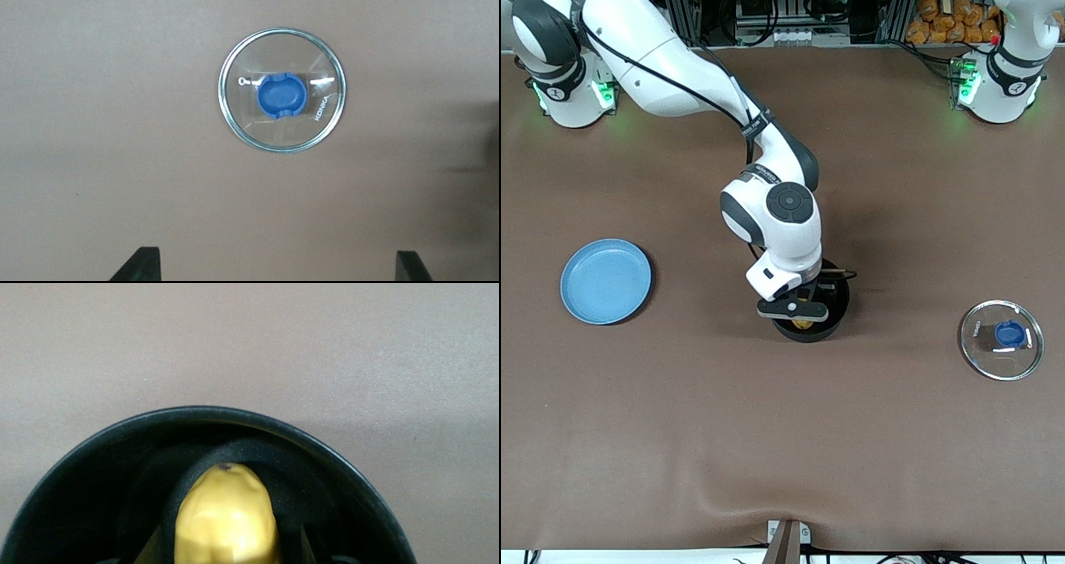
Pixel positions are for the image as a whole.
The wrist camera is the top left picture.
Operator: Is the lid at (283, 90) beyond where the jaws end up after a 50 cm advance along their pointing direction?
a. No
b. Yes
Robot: a. No
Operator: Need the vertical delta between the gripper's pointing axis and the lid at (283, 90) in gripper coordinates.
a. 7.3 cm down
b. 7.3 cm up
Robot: b. 7.3 cm up
